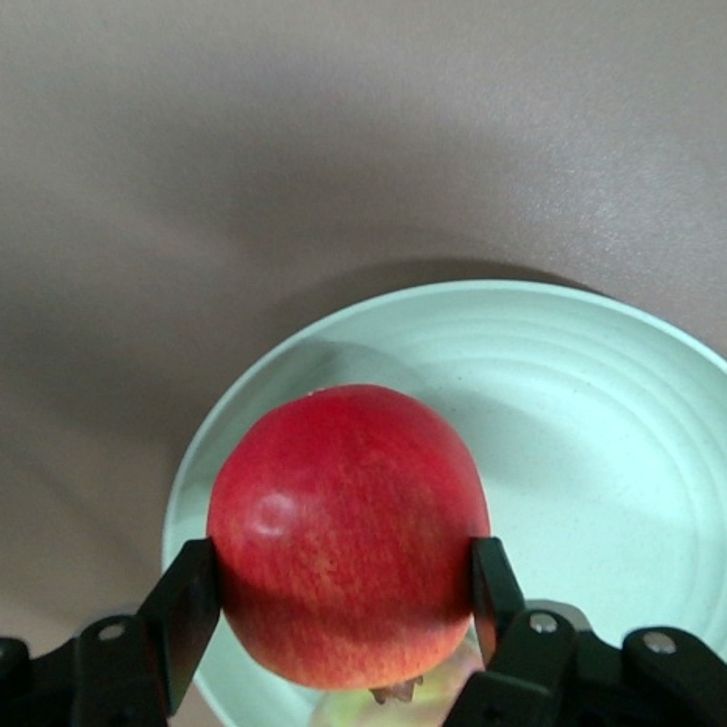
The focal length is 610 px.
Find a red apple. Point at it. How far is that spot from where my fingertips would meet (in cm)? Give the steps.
Where the fingertips would meet: pixel (344, 574), depth ≈ 16.4 cm
Red apple: pixel (347, 534), depth ≈ 13.0 cm
Forward = object depth − fingertip depth = 13.0 − 16.4 = -3.4 cm
Right of the fingertips ≈ 0.3 cm
Down from the fingertips ≈ -2.1 cm
Distance = √(forward² + right² + down²) = √((-3.4)² + 0.3² + (-2.1)²) = 4.0 cm
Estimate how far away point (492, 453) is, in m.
0.209
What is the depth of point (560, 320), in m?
0.187
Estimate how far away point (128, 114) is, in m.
0.198
